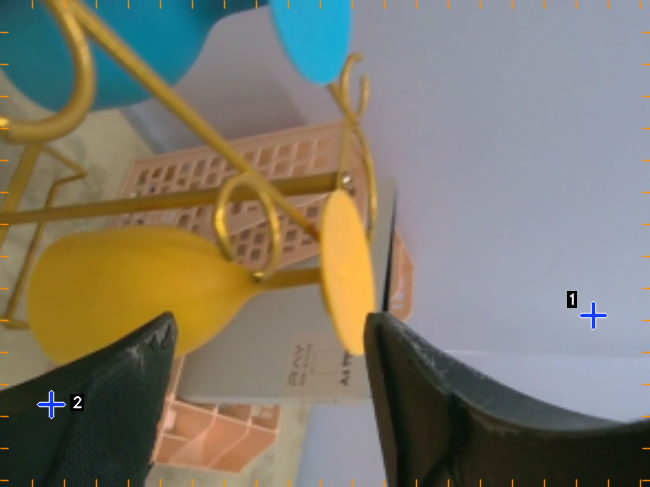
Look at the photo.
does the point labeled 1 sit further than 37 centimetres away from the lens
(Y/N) Y
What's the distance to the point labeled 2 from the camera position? about 6.9 centimetres
